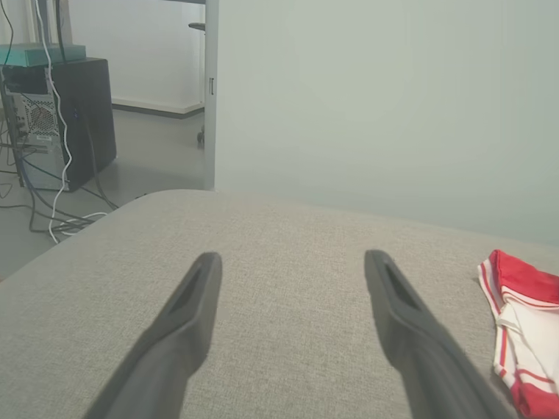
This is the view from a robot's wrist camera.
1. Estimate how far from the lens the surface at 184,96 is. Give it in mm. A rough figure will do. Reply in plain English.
The depth is 2992 mm.
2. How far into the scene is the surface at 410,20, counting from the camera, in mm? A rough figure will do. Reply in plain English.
The camera is 704 mm from the surface at 410,20.
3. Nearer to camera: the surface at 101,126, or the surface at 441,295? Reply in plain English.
The surface at 441,295 is the nearer one.
